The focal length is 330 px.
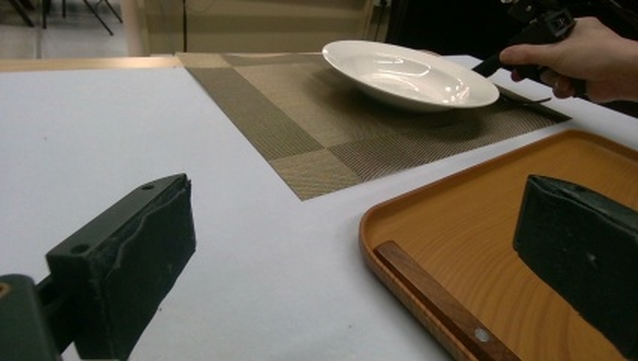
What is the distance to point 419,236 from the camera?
0.668ft

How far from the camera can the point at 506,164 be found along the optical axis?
299 mm

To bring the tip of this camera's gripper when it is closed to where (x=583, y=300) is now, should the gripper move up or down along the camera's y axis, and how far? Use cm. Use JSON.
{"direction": "down", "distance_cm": 2.5}

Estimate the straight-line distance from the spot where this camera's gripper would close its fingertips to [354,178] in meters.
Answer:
0.141

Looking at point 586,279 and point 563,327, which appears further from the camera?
point 563,327

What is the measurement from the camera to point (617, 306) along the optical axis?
0.066 m

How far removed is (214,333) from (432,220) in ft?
0.493

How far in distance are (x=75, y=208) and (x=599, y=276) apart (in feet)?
0.746

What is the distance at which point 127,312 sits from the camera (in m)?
0.063

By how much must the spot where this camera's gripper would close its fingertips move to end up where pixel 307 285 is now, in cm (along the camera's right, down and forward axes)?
(-1.5, 5.2, 5.6)

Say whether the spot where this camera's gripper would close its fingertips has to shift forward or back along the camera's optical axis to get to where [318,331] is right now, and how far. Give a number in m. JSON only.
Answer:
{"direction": "forward", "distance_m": 0.037}

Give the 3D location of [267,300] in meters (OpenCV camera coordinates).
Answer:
(-0.025, 0.058, 0.157)

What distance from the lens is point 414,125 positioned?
0.351 meters

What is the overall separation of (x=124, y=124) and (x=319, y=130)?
163mm

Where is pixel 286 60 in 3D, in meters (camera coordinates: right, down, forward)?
(-0.045, -0.167, 0.455)

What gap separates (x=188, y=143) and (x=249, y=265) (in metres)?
0.126

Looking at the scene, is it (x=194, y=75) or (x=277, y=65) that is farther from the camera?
(x=277, y=65)

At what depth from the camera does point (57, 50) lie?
7.072 feet

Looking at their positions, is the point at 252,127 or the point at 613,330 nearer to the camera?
the point at 613,330

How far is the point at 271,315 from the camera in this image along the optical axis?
5.96 inches

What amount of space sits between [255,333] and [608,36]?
487 mm

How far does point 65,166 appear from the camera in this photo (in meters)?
0.209

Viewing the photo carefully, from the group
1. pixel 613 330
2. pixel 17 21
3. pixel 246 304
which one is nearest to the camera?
pixel 613 330

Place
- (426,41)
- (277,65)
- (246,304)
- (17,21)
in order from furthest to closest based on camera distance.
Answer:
(17,21) → (426,41) → (277,65) → (246,304)

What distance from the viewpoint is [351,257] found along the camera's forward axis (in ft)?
0.611

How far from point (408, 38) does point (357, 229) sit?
160.8 centimetres

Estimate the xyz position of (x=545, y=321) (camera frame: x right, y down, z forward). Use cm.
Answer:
(11.8, 7.3, 16.8)
